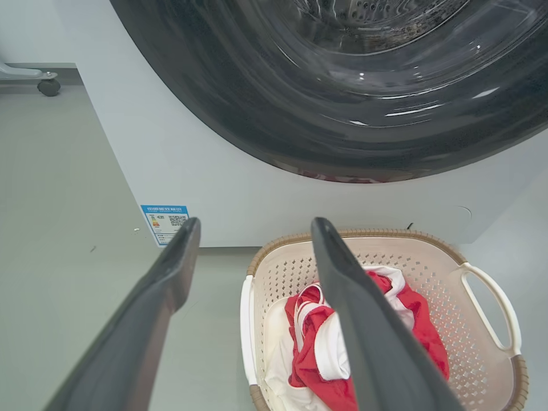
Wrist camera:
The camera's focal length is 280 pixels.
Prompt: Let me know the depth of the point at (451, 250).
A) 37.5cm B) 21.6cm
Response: A) 37.5cm

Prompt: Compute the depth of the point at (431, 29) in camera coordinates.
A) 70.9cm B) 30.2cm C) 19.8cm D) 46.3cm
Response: B) 30.2cm

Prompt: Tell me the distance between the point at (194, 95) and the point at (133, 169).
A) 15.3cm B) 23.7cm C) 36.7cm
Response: A) 15.3cm

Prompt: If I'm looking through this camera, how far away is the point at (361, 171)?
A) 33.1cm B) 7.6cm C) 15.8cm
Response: A) 33.1cm

